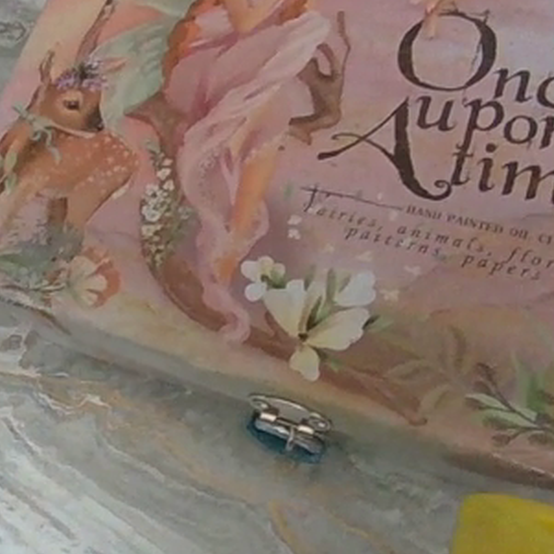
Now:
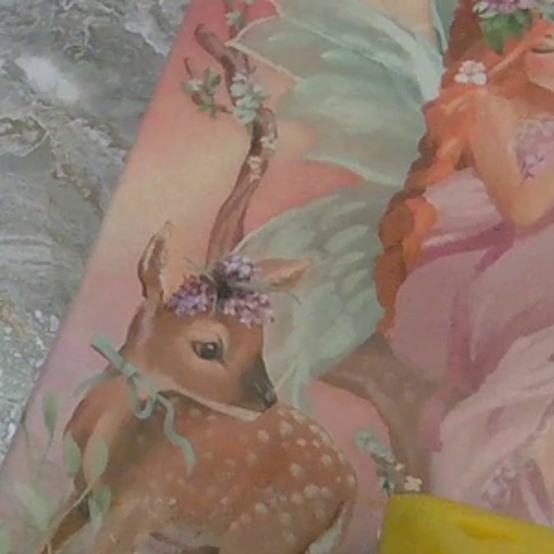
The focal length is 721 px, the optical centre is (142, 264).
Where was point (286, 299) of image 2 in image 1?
[114, 77]
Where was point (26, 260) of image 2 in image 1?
hidden
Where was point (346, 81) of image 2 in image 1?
out of view
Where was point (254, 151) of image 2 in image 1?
[108, 2]
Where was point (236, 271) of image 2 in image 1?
[90, 65]
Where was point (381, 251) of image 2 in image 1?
[167, 50]
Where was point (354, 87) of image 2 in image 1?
out of view
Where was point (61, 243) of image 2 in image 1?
hidden
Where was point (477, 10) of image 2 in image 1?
out of view
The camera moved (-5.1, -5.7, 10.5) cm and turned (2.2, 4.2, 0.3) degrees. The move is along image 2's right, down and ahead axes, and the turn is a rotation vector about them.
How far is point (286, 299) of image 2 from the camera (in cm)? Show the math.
Match in image 1: (114, 77)
Lens distortion: small
Corrected for the turn = (114, 77) rotated by (-2.2, -4.2, -0.3) degrees = (60, 106)
Parallax in x = 60 - 286 = -226 px
Pixels from centre = 60 - 142 = -82 px
Depth = (focal length * move right - pixels from centre * move ahead) / parallax = (721 * (-5.1) - (-82) * 10.5) / (-226) = (-3677.1 - (-861)) / (-226) = -2816.1 / (-226) = 12.5 cm
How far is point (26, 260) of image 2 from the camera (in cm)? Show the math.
Match in image 1: hidden, so can't triangulate
Depth ≈ 24.0 cm
